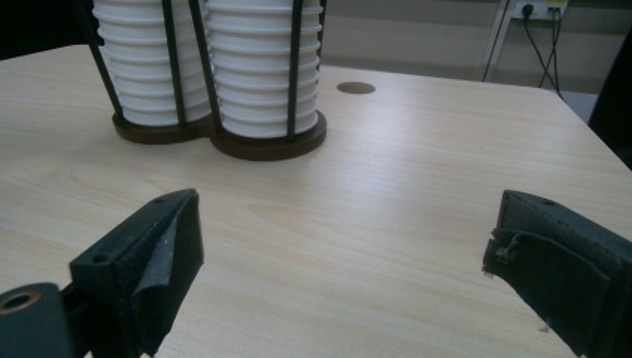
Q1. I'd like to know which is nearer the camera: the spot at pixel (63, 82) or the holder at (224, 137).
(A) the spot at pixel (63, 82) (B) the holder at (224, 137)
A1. B

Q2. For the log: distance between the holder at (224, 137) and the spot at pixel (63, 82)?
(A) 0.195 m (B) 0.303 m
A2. B

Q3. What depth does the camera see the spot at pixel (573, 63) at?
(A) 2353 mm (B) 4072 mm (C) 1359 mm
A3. C

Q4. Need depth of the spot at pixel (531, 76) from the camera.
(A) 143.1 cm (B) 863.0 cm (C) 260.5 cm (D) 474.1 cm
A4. A

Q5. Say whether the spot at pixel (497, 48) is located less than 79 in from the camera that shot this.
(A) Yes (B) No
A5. A

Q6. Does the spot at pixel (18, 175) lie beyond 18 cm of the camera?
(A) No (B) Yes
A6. B

